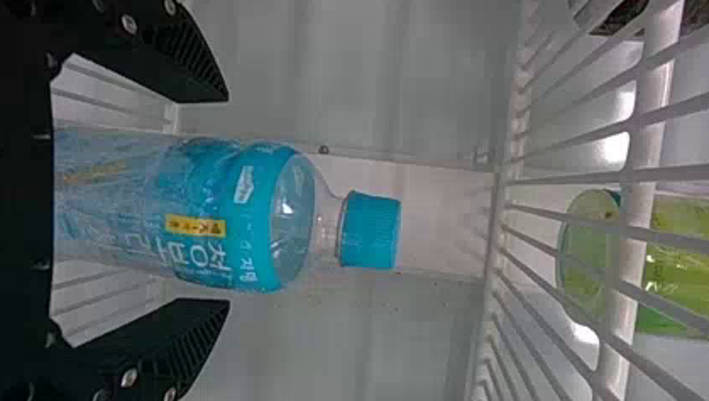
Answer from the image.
Query: dist the spot at pixel x=151, y=105 to the spot at pixel x=447, y=188 (inches)?
Result: 10.1
Query: From where this photo was taken, how far away is the spot at pixel x=266, y=357 (inches)?
Result: 13.0
Query: Which lies at the greater depth: the spot at pixel x=14, y=266 or the blue-capped bottle located at x=237, y=219?
Result: blue-capped bottle located at x=237, y=219
